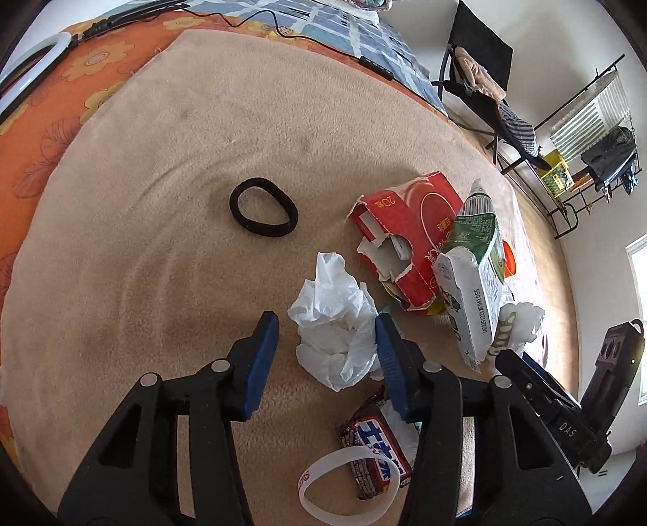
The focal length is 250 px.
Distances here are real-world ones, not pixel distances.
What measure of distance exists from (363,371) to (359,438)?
45 mm

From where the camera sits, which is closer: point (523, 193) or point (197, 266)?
point (197, 266)

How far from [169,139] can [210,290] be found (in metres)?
0.11

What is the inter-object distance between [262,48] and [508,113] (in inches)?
42.06

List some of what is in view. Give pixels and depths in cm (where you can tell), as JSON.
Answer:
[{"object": "orange floral sheet", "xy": [53, 93]}, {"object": "clothes rack", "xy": [590, 134]}, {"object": "white paper ring", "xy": [344, 486]}, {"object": "torn red box", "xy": [409, 239], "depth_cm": 15.5}, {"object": "black hair tie", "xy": [263, 207]}, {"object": "tan blanket", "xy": [161, 182], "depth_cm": 12.2}]

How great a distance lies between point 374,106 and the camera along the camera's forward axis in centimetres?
25.1

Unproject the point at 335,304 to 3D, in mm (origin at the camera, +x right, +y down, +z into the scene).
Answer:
(5, 20, 102)

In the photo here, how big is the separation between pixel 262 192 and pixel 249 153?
3.4cm

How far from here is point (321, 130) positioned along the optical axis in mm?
194

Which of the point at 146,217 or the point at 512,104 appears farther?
the point at 512,104

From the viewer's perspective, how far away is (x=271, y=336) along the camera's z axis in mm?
99

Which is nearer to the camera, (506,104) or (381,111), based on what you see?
(381,111)

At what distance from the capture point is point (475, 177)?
0.32 metres

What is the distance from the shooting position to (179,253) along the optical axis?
0.12 metres

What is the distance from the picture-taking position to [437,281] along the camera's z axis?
5.59 inches

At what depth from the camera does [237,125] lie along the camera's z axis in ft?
0.52

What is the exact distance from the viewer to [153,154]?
12.4 centimetres

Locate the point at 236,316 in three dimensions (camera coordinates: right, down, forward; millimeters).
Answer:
(-44, 31, 117)
